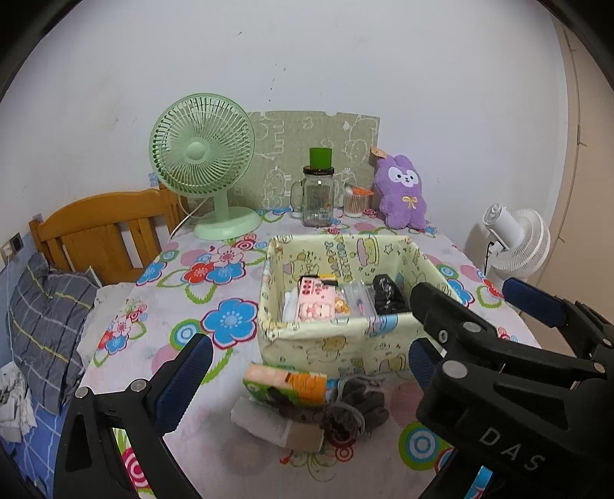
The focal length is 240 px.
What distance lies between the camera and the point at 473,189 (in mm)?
671

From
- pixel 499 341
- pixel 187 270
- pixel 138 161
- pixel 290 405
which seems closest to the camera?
pixel 499 341

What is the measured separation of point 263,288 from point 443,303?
161 millimetres

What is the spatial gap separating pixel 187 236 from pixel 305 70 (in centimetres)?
52.9

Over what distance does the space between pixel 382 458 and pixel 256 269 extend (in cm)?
34.7

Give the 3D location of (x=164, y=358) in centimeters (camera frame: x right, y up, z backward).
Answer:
(-18.6, -11.6, -24.6)

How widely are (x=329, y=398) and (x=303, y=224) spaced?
1.406 feet

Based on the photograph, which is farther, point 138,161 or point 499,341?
point 138,161

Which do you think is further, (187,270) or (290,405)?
(187,270)

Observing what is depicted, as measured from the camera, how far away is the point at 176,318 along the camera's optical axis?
0.998 ft

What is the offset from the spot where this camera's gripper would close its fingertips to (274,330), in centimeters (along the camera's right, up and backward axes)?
(-2.6, -1.3, -4.4)

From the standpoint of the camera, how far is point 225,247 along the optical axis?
0.476 metres

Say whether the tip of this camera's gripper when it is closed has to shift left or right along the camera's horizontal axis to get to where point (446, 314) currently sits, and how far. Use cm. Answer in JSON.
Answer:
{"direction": "right", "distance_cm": 5.7}

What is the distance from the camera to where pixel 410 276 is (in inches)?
11.61

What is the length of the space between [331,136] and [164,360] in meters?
0.627

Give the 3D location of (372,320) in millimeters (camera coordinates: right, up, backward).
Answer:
(50, -42, -181)

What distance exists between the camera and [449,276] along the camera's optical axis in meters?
0.401

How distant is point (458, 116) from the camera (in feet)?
1.726

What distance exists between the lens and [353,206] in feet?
1.996

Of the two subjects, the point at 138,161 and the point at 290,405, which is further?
the point at 138,161

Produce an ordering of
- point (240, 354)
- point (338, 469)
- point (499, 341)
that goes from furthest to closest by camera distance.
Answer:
point (240, 354) > point (338, 469) > point (499, 341)

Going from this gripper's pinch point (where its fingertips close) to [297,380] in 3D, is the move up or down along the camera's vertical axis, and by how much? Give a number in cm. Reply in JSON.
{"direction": "down", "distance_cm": 6.0}

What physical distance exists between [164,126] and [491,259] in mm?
996

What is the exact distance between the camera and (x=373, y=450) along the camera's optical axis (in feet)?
0.552

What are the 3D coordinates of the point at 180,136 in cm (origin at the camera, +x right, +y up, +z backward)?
(-23.4, 23.9, -33.4)

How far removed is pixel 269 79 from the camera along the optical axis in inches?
18.24

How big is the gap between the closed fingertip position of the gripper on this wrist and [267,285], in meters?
0.101
